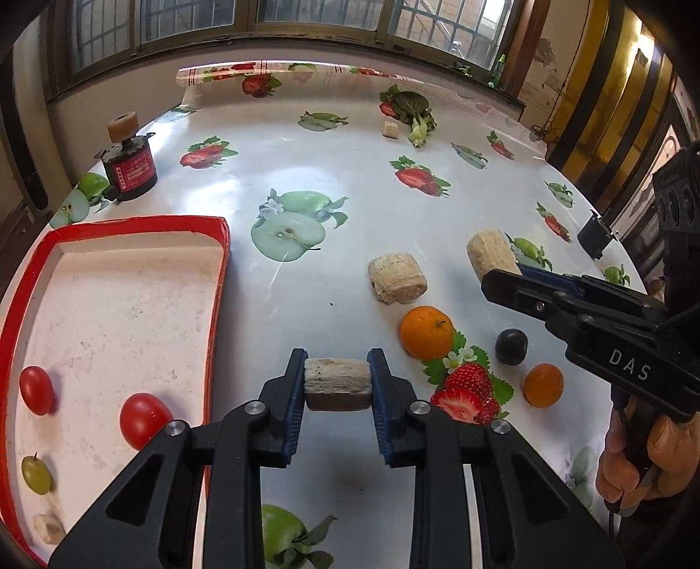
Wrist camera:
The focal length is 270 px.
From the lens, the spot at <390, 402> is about 8.4 centimeters away.
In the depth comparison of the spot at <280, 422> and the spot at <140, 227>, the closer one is the spot at <280, 422>.
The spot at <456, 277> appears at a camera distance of 21.5 centimeters.
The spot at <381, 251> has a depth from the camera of 21.8 centimeters.
